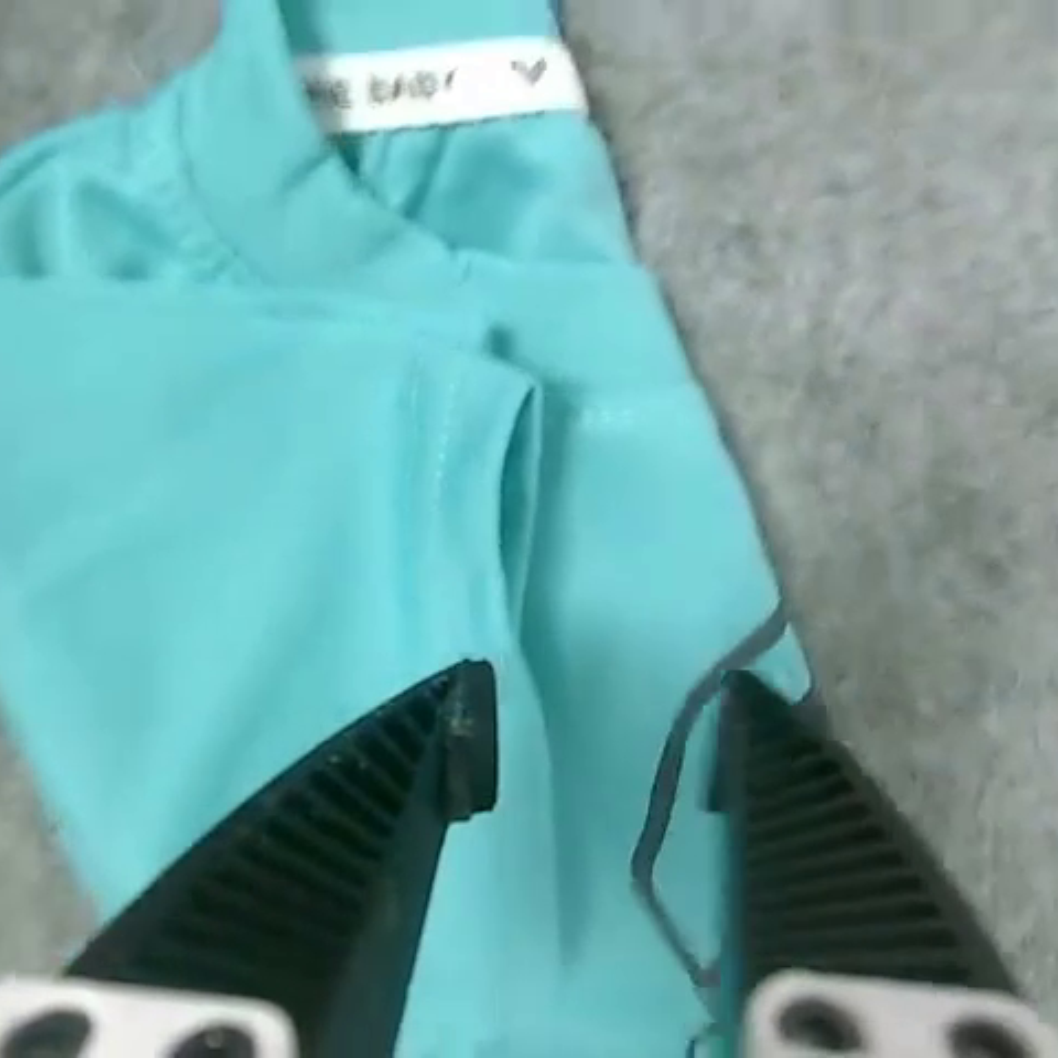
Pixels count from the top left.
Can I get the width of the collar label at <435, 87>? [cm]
1.2 centimeters
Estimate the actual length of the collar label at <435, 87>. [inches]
1.7 inches
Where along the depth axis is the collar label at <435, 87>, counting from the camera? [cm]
15.8 centimeters
